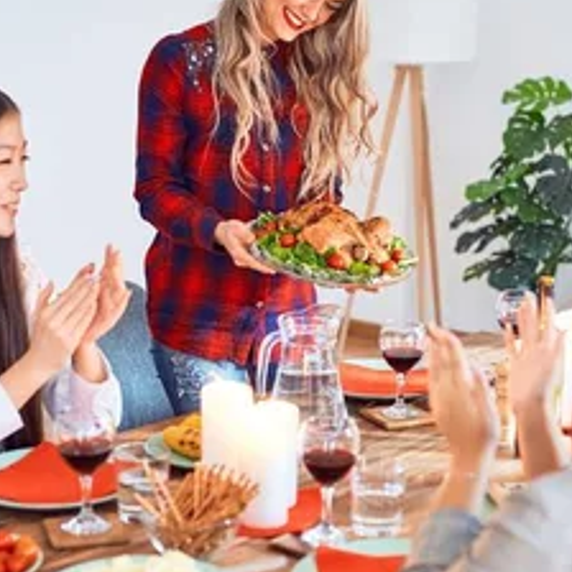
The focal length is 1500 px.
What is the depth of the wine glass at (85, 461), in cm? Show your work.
Edge pixels: (87, 418), (86, 536)
True span: about 13.8 cm
Apparent span = sqrt((87 - 86)^2 + (536 - 418)^2) = 118 px
Distance from the camera = focal length * true span / apparent span = 1500 * 13.8 / 118 = 175.4 cm
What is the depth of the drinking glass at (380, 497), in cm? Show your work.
Edge pixels: (377, 458), (377, 537)
True span: about 9.7 cm
Apparent span = 537 - 458 = 79 px
Distance from the camera = focal length * true span / apparent span = 1500 * 9.7 / 79 = 184.2 cm
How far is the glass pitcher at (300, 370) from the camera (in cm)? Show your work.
Edge pixels: (303, 308), (303, 422)
True span: about 15.0 cm
Apparent span = 422 - 308 = 114 px
Distance from the camera = focal length * true span / apparent span = 1500 * 15.0 / 114 = 197.4 cm
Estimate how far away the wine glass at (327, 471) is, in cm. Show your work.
Edge pixels: (330, 415), (330, 543)
True span: about 15.2 cm
Apparent span = 543 - 415 = 128 px
Distance from the camera = focal length * true span / apparent span = 1500 * 15.2 / 128 = 178.1 cm
